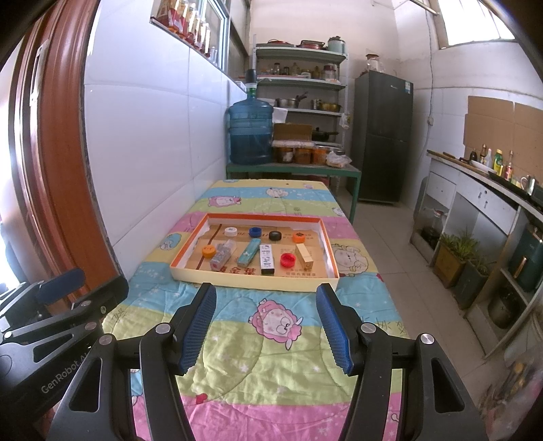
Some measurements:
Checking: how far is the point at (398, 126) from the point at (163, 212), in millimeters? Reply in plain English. Between the point at (398, 126) and the point at (163, 212), the distance is 2281 mm.
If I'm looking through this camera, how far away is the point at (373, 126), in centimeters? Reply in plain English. The point at (373, 126) lies at roughly 172.7 cm from the camera.
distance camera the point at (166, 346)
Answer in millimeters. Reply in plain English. In this image, the depth of the point at (166, 346) is roughly 67 mm.
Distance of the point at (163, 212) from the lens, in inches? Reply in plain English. The estimated depth of the point at (163, 212) from the camera is 19.9 in.
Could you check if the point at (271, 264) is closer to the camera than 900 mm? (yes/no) Yes.
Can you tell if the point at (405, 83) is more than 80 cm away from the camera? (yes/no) Yes.
